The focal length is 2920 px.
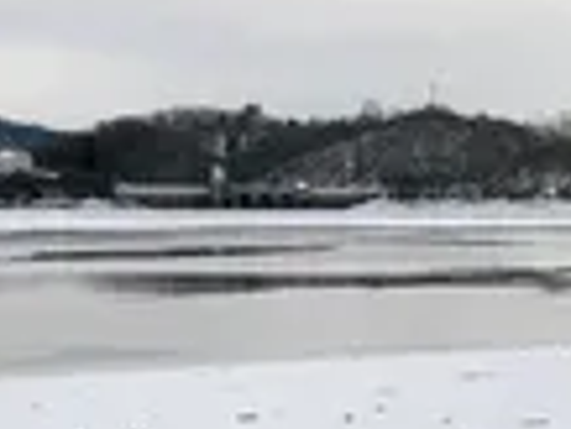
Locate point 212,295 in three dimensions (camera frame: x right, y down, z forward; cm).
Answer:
(-97, 108, 3887)

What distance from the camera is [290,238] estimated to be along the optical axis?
79.6 m

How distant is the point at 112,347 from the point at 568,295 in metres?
13.2

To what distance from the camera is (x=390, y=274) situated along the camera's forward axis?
46798 millimetres

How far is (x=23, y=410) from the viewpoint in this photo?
1672cm

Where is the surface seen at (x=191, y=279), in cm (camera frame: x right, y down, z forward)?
(-144, 101, 4493)

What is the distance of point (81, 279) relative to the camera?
146 feet

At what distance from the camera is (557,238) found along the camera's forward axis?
77338 millimetres

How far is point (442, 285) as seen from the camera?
4221 cm

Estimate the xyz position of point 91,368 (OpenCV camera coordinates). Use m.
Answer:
(-1.51, 1.21, 22.88)

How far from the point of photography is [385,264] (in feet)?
173

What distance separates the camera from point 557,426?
1477 cm

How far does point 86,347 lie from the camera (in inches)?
1031
